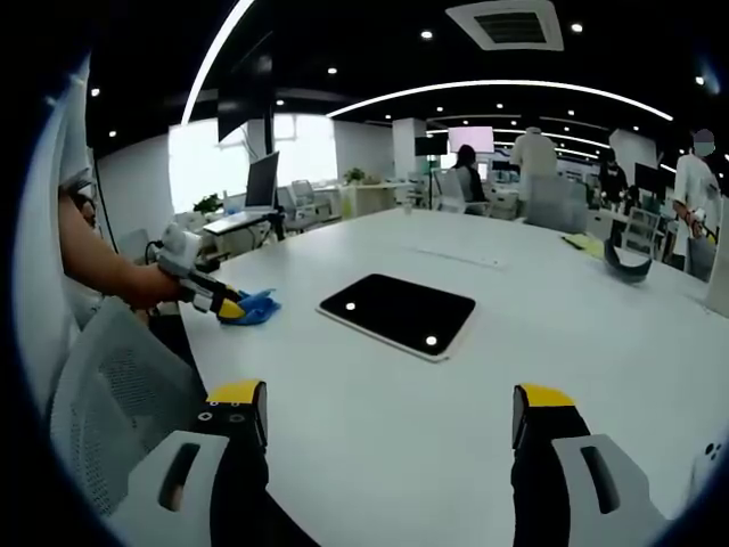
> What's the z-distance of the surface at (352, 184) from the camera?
Estimated at 407.5 centimeters.
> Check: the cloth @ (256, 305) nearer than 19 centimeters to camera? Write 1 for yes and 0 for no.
0
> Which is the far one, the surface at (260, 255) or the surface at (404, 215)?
It would be the surface at (404, 215).
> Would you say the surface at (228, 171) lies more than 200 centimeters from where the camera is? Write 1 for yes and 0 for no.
1
